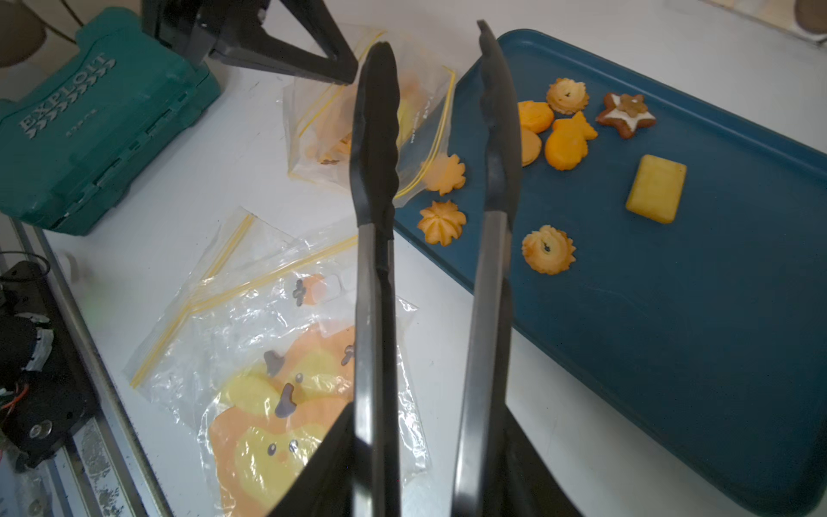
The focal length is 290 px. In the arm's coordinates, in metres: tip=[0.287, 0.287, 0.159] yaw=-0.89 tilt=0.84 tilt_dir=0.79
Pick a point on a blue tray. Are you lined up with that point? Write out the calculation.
Blue tray: at (682, 318)
Where the gripper would land, going straight down: (441, 393)
Gap right in the picture ≈ 0.188 m
Gap up in the picture ≈ 0.052 m
Picture right, in the arm's axes = (cos(yaw), sin(yaw)) = (cos(-0.89), sin(-0.89)) = (0.629, -0.777)
Picture up, in the arm's axes = (-sin(yaw), cos(yaw)) = (0.777, 0.629)
Move = gap right × picture right + gap up × picture up = 0.188 × (0.629, -0.777) + 0.052 × (0.777, 0.629) = (0.159, -0.113) m
Target = tip + move = (0.287, 0.287) + (0.159, -0.113) = (0.446, 0.174) m
Distance to move = √(0.159² + (-0.113)²) = 0.195 m
Lined up (within 0.02 m)? 0.195 ≥ 0.02, so no
